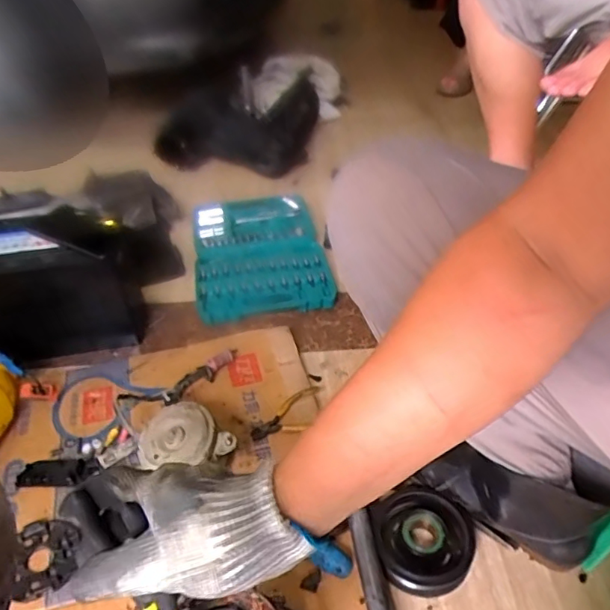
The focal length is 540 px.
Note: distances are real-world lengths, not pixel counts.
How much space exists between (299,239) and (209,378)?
1.329ft

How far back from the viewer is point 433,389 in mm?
311

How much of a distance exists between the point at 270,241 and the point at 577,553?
0.730 metres

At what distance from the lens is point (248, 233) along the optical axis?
109.5 centimetres

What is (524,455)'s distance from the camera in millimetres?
521

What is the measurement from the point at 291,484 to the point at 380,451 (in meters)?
0.054

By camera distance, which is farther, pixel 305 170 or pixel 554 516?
pixel 305 170

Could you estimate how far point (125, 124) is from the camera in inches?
71.50

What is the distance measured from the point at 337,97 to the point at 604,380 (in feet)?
5.625

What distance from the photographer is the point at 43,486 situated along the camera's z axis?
2.227ft

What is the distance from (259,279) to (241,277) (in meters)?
0.032

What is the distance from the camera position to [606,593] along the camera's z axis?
23.41 inches

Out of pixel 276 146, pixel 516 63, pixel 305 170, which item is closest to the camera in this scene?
pixel 516 63

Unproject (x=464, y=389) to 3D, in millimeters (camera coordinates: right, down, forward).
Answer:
(92, 49, 310)

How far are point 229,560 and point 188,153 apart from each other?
123.6cm

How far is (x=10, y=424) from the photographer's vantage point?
2.434 feet

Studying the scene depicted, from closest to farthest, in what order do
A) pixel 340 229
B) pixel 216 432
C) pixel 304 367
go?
pixel 340 229
pixel 216 432
pixel 304 367

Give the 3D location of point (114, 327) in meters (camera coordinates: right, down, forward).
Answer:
(-0.324, 0.038, 0.921)

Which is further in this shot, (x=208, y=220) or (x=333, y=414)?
(x=208, y=220)

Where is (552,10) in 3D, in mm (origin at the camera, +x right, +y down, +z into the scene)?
(430, -514, 940)

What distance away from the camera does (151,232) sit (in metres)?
0.993

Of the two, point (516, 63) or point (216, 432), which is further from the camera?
point (516, 63)

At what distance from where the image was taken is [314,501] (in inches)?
12.09
